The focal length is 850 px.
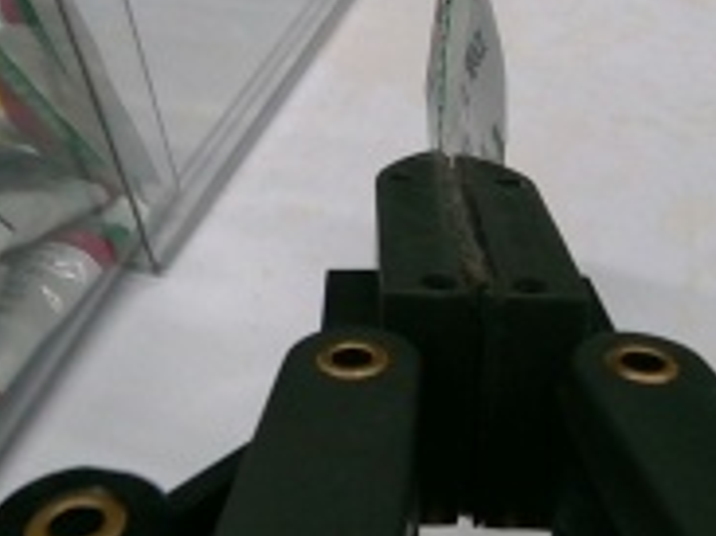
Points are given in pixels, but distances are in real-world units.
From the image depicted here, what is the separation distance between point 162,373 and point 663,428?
162mm

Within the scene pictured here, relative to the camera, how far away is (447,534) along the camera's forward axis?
0.177 m

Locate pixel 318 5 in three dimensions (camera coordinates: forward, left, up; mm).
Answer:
(293, 14, 92)

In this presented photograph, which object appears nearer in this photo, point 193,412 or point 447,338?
point 447,338

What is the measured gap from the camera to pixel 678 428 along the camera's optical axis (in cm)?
6.5

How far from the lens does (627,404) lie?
6.8 centimetres

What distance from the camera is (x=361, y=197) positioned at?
24.6 centimetres

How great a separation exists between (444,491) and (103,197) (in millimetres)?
153

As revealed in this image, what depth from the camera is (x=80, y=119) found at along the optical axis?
19.4 cm

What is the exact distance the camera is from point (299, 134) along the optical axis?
268mm

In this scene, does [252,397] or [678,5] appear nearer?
[252,397]

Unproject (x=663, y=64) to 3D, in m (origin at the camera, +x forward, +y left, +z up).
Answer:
(0.279, -0.103, 0.069)

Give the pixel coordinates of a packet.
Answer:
(459,52)

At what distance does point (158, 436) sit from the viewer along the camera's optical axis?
199mm

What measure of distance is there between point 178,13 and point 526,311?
6.33 inches

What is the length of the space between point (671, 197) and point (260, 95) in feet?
0.419

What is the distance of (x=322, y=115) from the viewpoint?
0.273 meters
